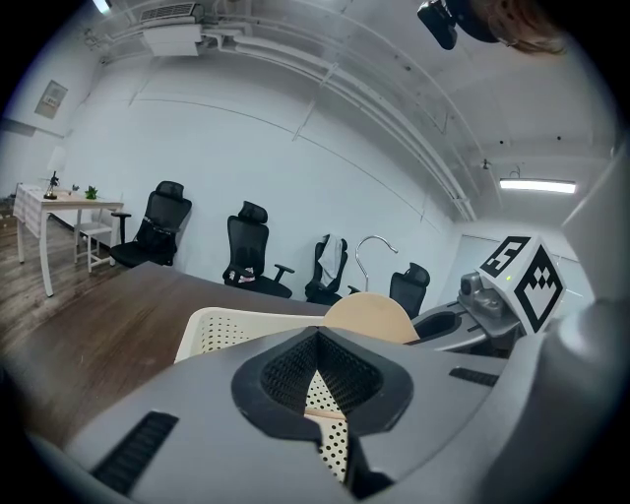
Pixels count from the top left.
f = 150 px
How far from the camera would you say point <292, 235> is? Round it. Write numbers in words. One hundred seventy-six centimetres
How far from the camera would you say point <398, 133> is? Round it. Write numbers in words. One hundred forty-eight centimetres
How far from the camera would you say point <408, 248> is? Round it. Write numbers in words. Two hundred thirty-five centimetres
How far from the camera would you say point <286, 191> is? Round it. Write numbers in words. One hundred sixty-four centimetres
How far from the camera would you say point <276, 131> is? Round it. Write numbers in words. One hundred forty-four centimetres
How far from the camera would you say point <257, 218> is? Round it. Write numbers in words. One hundred forty-nine centimetres
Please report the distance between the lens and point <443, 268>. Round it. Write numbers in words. Two hundred eighty-seven centimetres
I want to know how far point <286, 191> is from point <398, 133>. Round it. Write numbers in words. One hundred sixty-seven centimetres
